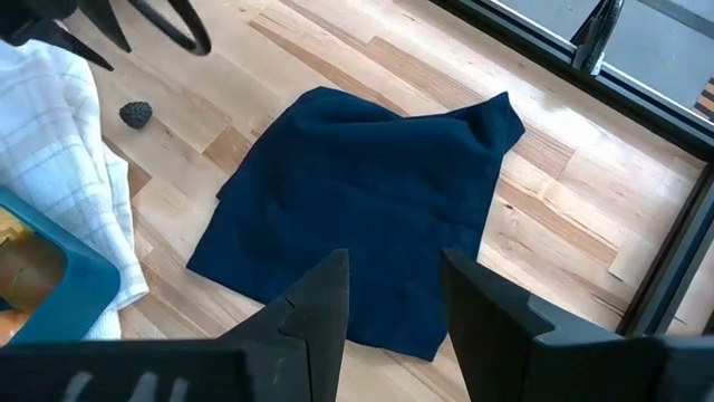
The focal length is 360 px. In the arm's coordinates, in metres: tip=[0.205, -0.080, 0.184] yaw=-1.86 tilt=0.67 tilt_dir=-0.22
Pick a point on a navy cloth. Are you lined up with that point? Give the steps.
Navy cloth: at (357, 212)
Where the gripper would land if it went straight down: (389, 297)
Error right in the image ≈ -0.026 m
Error up in the image ≈ 0.070 m
Image right, in the arm's axes = (cos(yaw), sin(yaw)) = (cos(-1.86), sin(-1.86)) = (-0.285, -0.958)
Image up, in the arm's axes = (-sin(yaw), cos(yaw)) = (0.958, -0.285)
Move = error right · image right + error up · image up = -0.026 · (-0.285, -0.958) + 0.070 · (0.958, -0.285) = (0.074, 0.005) m
Target = tip + move = (0.205, -0.080) + (0.074, 0.005) = (0.279, -0.075) m
Length of the move = √(0.074² + 0.005²) = 0.074 m
Lined up (within 0.02 m)? 0.074 ≥ 0.02, so no
